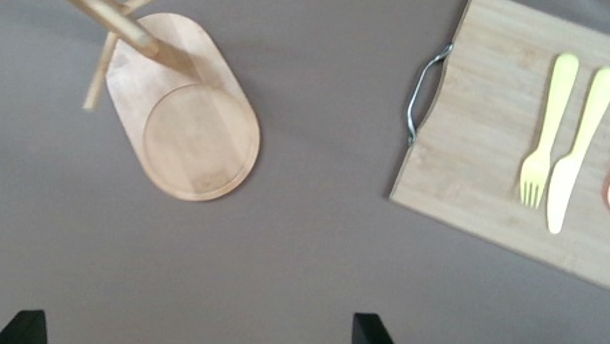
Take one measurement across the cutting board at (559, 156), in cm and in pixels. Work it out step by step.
True size ≈ 23.9 cm
Edges: (521, 253), (608, 36)
Apparent size = √((608 − 521)² + (253 − 36)²) = 234 px
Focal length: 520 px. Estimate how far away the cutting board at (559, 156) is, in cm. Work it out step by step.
Depth = focal length × true size ÷ apparent size = 520 × 23.9 ÷ 234 = 53.1 cm
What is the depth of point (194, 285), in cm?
57.8
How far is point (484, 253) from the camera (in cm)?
54.6
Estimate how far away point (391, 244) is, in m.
0.556
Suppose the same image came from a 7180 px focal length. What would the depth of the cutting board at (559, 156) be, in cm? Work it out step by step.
Depth = focal length × true size ÷ apparent size = 7180 × 23.9 ÷ 234 = 733.3 cm
